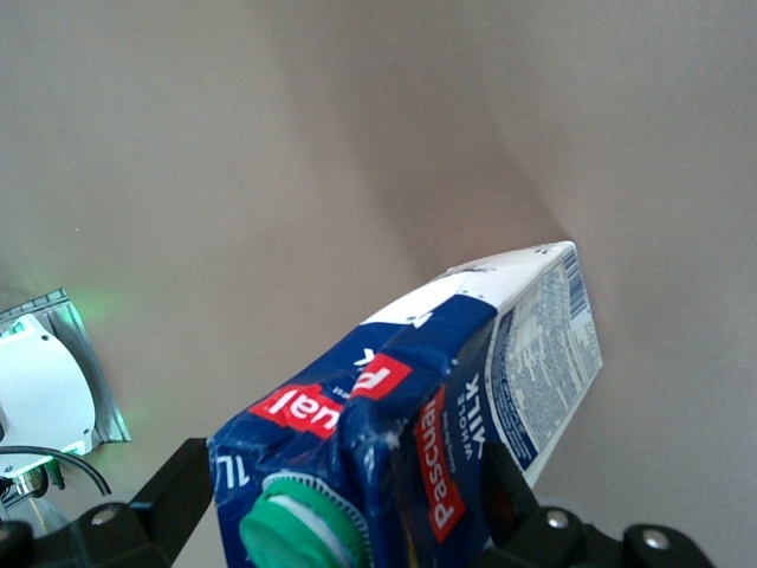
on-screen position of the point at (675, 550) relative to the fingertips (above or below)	below
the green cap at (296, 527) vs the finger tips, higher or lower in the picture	lower
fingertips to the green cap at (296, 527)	7.6 cm
